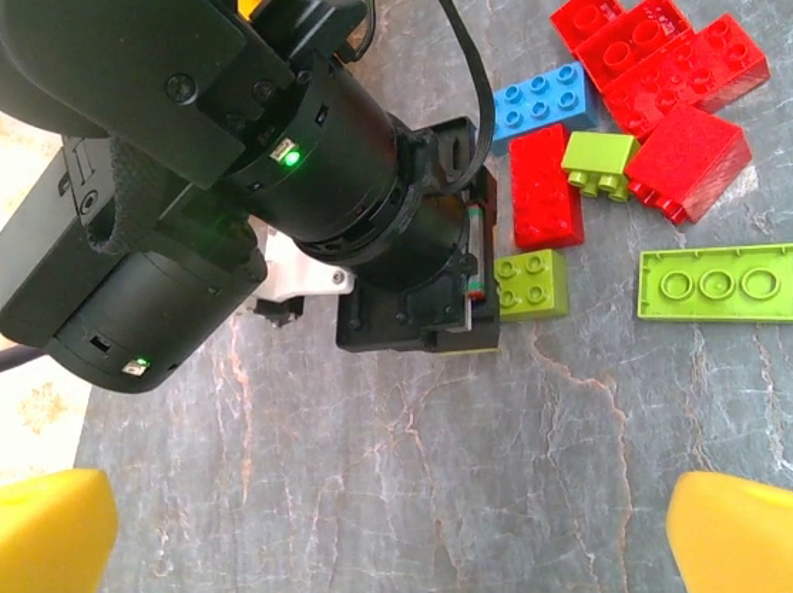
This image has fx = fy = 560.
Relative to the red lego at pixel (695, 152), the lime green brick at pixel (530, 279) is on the left in the image.
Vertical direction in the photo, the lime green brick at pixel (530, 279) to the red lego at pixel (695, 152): up.
